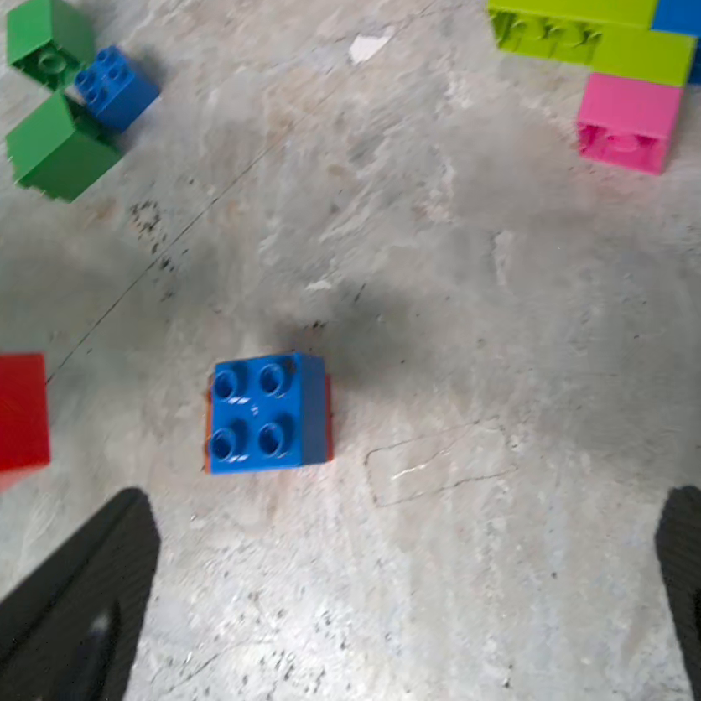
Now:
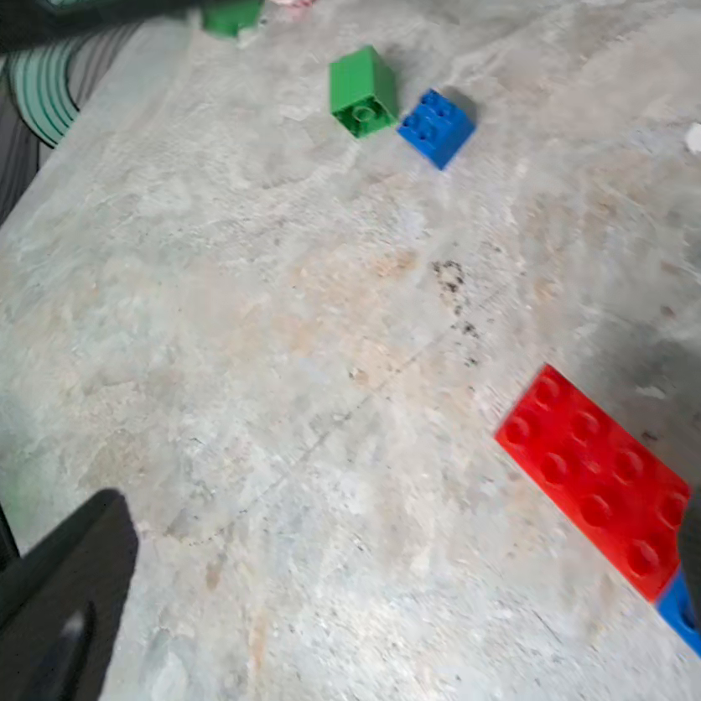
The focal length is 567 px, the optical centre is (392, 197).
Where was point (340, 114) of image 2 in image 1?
[21, 65]
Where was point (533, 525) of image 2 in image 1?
hidden
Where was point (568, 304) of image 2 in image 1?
[253, 221]
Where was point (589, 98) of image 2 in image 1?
[270, 24]
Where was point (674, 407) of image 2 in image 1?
[338, 293]
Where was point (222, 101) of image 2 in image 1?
out of view
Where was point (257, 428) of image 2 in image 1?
out of view
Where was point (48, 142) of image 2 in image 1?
out of view
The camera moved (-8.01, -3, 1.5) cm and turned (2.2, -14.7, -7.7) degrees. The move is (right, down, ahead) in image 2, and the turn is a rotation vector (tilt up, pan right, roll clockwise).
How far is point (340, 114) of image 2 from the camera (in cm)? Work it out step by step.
Match in image 1: (21, 65)
Lens distortion: small, but non-square pixels can throw off triangulation
Estimated depth ≈ 35.8 cm
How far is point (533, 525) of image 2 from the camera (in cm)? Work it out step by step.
Match in image 1: hidden, so can't triangulate
Estimated depth ≈ 23.5 cm
